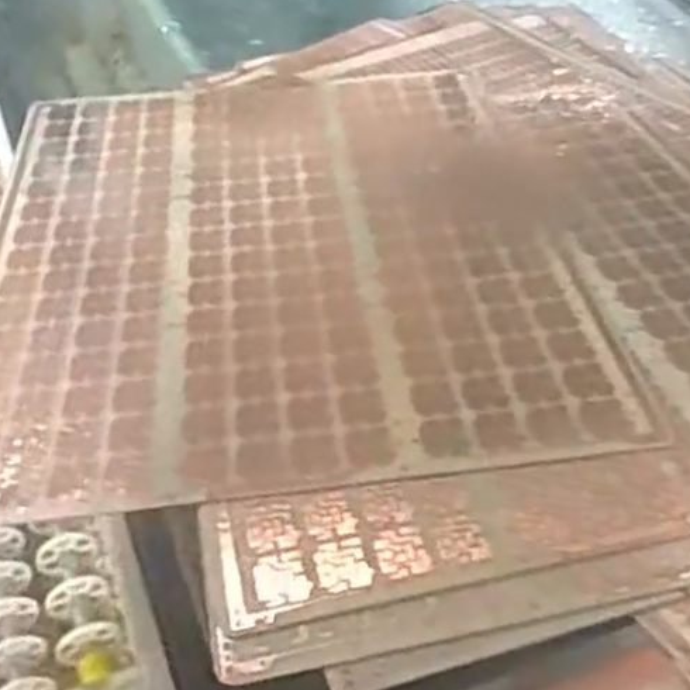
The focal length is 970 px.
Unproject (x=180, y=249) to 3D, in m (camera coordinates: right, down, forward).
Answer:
(-0.096, -0.056, 0.562)

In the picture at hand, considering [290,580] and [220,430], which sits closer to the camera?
[290,580]

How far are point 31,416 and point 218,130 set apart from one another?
0.929ft

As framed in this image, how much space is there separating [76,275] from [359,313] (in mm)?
166

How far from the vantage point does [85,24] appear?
987 mm

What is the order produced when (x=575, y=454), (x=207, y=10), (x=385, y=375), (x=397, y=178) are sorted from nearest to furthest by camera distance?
(x=575, y=454) → (x=385, y=375) → (x=397, y=178) → (x=207, y=10)

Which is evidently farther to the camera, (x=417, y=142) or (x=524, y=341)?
(x=417, y=142)

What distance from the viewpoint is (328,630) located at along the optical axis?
0.369 m

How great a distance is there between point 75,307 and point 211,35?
0.404 meters

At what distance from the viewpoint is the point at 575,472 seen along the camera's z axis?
16.41 inches

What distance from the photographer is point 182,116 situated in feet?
2.235

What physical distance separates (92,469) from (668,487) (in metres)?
0.244

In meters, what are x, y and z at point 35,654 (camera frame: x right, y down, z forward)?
(-0.195, 0.193, 0.627)

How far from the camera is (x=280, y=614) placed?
1.224 ft

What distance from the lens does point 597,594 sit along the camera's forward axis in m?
0.372

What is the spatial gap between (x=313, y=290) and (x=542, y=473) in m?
0.170

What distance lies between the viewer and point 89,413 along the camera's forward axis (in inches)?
18.03

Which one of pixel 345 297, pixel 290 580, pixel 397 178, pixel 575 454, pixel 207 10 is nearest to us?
pixel 290 580

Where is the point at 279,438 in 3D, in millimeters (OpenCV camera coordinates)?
(-30, 41, 442)

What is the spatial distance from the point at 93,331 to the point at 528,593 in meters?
0.259

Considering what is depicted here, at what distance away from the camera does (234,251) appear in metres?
0.558

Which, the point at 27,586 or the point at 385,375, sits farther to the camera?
the point at 27,586

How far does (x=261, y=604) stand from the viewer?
376mm
